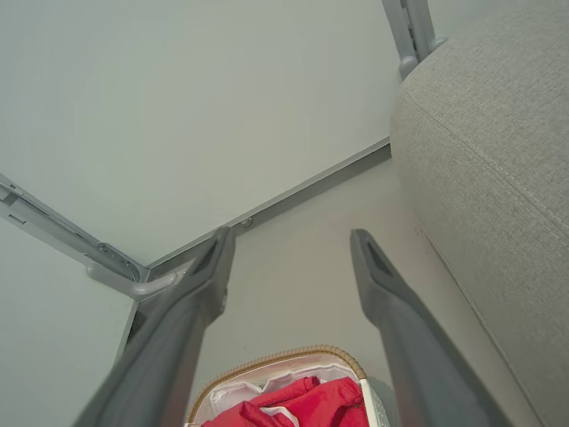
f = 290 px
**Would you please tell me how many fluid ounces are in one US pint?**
16 US fluid ounces

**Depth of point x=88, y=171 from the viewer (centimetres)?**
71.6 cm.

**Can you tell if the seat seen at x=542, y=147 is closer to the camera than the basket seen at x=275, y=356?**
Yes.

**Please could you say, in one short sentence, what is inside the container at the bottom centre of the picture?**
It is a bundle of red and white cloth.

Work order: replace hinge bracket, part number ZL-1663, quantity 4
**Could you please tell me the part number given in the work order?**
ZL-1663

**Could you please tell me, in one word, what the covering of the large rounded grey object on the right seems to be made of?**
Fabric

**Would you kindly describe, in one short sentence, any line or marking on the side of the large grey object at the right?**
A stitched seam runs along its side.

